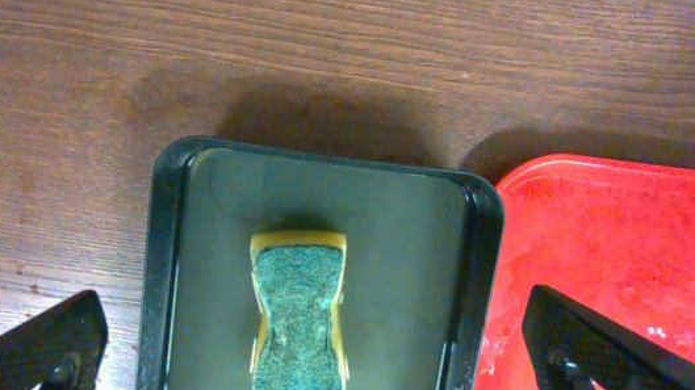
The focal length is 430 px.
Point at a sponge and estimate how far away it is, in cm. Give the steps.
Position in the image: (297, 365)
Endpoints: (260, 313), (338, 313)
Size in pixels = 338 - 260 = 78 px
Physical size ≈ 4.5 cm
Depth = focal length × physical size / size in pixels = 430 × 4.5 / 78 = 24.8 cm
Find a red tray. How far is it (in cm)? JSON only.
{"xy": [622, 233], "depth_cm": 26.4}
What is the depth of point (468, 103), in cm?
26.2
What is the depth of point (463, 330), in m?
0.256
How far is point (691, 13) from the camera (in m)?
0.255
